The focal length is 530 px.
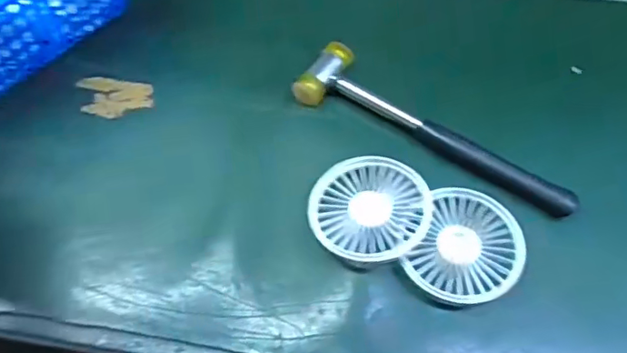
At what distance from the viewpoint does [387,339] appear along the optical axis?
374mm

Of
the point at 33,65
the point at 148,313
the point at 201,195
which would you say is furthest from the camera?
the point at 33,65

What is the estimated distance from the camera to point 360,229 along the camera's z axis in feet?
1.293

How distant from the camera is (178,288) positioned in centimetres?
39.0

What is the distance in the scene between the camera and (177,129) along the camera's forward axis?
1.491 feet

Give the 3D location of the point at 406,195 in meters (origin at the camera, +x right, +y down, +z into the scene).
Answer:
(0.071, 0.014, 0.408)

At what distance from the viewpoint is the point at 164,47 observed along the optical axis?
19.82 inches

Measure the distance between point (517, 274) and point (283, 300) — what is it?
0.552 ft

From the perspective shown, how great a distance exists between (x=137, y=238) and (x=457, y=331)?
0.810ft

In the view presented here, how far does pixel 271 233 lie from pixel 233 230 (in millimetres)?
29

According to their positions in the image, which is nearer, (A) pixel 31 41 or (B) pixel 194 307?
(B) pixel 194 307

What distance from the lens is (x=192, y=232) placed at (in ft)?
1.345

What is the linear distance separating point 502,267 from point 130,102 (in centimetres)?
33.7

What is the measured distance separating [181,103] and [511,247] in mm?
296

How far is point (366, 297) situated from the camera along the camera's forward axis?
386mm

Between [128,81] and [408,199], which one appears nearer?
[408,199]

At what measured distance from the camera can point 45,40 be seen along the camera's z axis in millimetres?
453

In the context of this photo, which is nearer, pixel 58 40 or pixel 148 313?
pixel 148 313

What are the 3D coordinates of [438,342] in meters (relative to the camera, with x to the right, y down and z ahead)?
(0.088, 0.117, 0.374)

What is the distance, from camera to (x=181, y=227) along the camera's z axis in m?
0.412

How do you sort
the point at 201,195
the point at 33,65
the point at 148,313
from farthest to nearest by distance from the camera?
1. the point at 33,65
2. the point at 201,195
3. the point at 148,313

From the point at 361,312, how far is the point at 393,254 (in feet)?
0.157

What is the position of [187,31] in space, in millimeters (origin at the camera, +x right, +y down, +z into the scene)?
(-121, -140, 514)
